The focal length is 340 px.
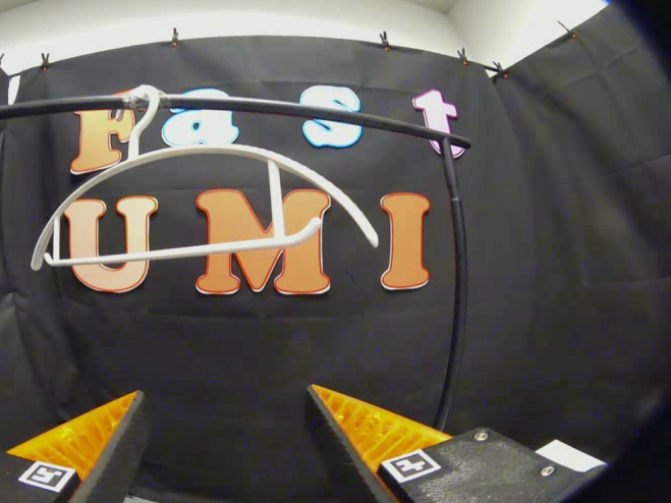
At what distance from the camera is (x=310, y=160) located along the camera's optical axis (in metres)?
0.972

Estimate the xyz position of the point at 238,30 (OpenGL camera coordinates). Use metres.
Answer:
(-0.303, 1.080, -1.057)

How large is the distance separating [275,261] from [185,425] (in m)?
0.691

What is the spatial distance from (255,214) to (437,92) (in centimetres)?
94.9

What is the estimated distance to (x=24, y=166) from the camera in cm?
71.6

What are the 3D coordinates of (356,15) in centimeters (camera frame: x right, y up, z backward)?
(25.6, 127.3, -122.0)

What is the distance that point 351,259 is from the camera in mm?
970

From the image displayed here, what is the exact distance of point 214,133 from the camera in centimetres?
92.5

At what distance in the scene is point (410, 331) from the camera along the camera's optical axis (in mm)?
1006

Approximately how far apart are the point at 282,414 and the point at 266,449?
0.176 metres

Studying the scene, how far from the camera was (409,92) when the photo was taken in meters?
1.123

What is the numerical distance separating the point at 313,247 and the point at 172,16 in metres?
1.360

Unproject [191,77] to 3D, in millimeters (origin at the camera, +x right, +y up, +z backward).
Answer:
(-462, 727, -944)

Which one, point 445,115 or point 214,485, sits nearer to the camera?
point 214,485

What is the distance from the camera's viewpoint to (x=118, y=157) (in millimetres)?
834

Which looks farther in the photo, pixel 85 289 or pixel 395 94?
pixel 395 94

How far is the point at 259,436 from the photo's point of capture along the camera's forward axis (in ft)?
2.973

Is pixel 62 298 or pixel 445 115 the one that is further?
pixel 445 115

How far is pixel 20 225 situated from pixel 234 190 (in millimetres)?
787

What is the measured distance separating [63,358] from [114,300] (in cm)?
38.9

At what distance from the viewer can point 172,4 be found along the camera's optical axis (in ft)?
3.318
